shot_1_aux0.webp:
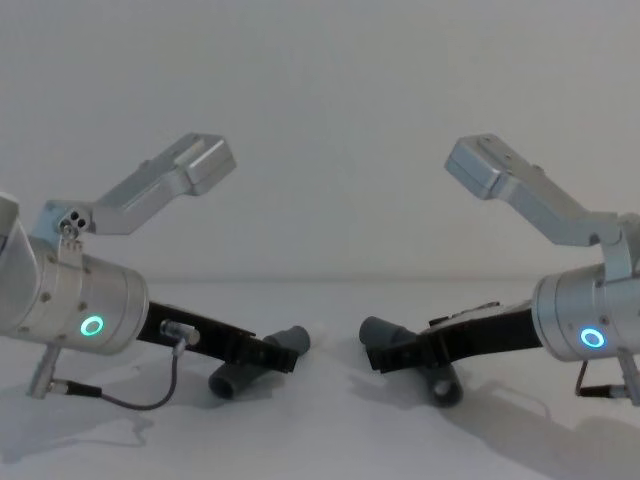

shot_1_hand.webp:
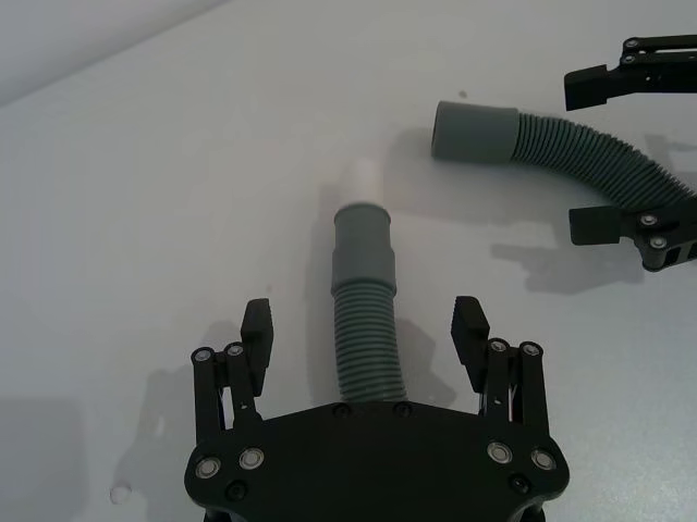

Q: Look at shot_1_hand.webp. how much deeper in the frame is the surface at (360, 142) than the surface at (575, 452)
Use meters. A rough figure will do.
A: 0.07 m
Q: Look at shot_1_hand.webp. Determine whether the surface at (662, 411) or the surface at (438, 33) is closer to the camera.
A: the surface at (662, 411)
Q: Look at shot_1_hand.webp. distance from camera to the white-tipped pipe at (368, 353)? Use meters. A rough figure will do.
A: 0.16 m
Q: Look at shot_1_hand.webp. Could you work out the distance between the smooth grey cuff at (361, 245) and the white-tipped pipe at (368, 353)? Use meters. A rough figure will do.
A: 0.04 m
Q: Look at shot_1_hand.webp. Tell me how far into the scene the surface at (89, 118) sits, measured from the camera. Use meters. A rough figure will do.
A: 0.24 m
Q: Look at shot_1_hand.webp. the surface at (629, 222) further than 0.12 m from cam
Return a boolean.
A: true
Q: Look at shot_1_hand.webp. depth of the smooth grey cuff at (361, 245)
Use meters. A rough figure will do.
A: 0.18 m
